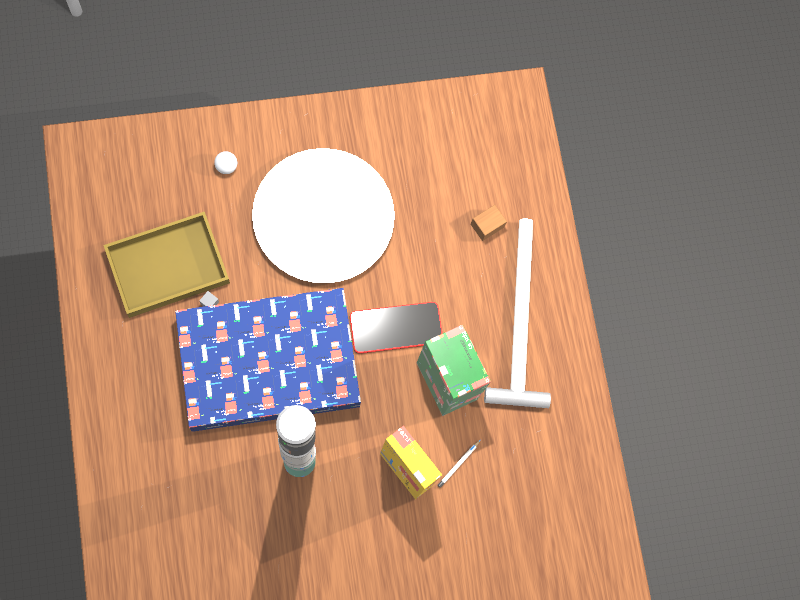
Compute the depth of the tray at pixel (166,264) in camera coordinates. Looks like 209 cm.
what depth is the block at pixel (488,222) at Looks like 212 cm.
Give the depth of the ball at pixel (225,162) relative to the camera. Estimated at 211 cm.
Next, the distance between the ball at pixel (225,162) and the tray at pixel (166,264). Close to 20 cm.
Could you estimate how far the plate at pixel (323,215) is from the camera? 213 cm from the camera.
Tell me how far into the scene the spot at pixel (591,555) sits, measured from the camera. Approximately 202 cm.
